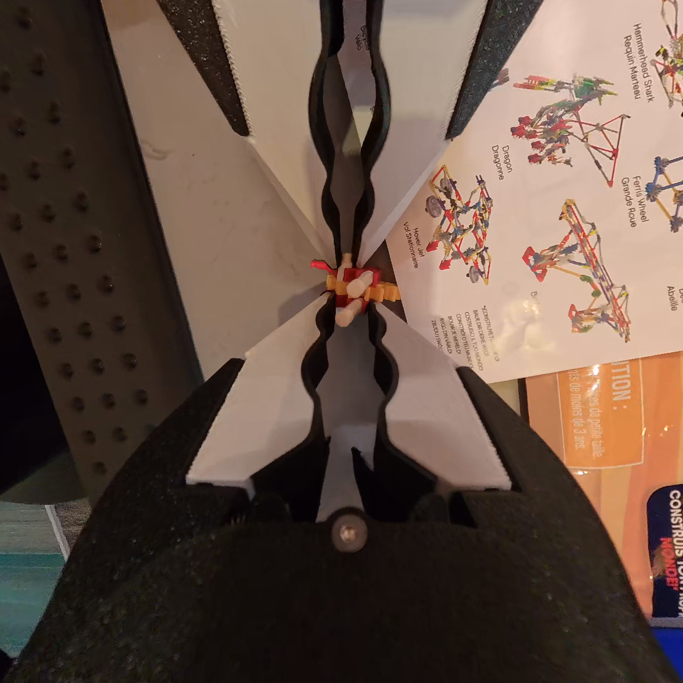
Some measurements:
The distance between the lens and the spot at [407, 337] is 10.5 centimeters.
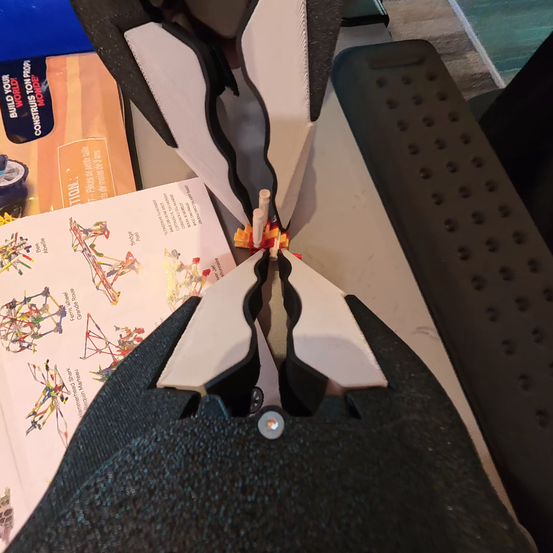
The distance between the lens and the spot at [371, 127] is 18.4 centimeters.
